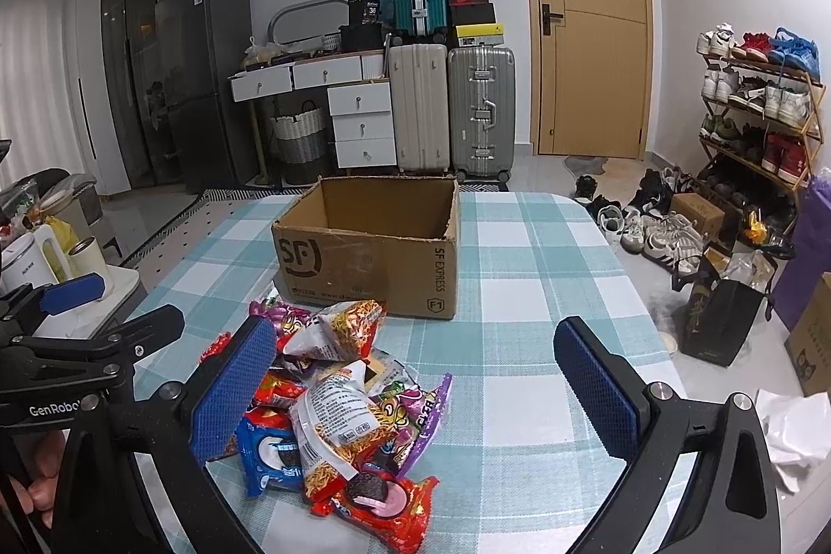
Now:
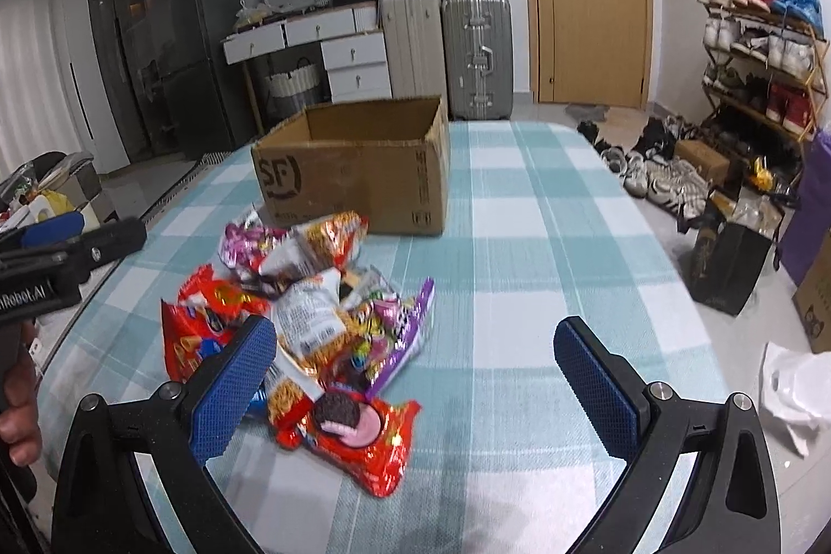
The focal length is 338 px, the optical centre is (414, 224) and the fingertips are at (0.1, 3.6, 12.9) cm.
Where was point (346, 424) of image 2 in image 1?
[376, 499]
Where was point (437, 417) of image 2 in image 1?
[452, 488]
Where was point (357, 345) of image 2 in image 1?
[389, 437]
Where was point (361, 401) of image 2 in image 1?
[389, 480]
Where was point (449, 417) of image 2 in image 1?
[462, 488]
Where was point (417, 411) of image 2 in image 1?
[435, 484]
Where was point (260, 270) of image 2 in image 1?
[284, 351]
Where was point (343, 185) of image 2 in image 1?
[362, 271]
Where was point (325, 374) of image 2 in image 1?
[359, 459]
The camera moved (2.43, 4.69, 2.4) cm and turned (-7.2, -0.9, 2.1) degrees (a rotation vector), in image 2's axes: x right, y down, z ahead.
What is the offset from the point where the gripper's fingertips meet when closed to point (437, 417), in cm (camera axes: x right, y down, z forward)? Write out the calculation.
Same point in image 1: (452, 488)
Lens distortion: too large to triangulate
Depth by eye ≈ 20.0 cm
Right of the camera ≈ 1.5 cm
Down from the camera ≈ 12.9 cm
Offset = (right, down, depth) − fingertips = (1.5, 12.9, 20.0) − (0.1, 3.6, 12.9) = (1.4, 9.3, 7.1) cm
Is that point where the fingertips would close? no
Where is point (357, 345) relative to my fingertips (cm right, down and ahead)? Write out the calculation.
Same point in image 1: (389, 437)
Lens distortion: large, but it has little effect on this depth
Without the rotation = (389, 437) rotated by (7.2, 0.9, -2.1) degrees = (402, 382)
Shift in x = 402 − 357 = 45 px
Pixels from centre = 402 − 414 = -12 px
Depth = (focal length × move right − pixels from centre × move ahead) ÷ shift = (338 × 2.43 − (-12) × 2.4) ÷ 45 = (821.34 − (-28.8)) ÷ 45 = 850.14 ÷ 45 = 18.9 cm
Right of the camera ≈ -3.4 cm
Down from the camera ≈ 7.1 cm
Offset = (right, down, depth) − fingertips = (-3.4, 7.1, 18.9) − (0.1, 3.6, 12.9) = (-3.5, 3.5, 6.0) cm
Is that point where the fingertips would close? no
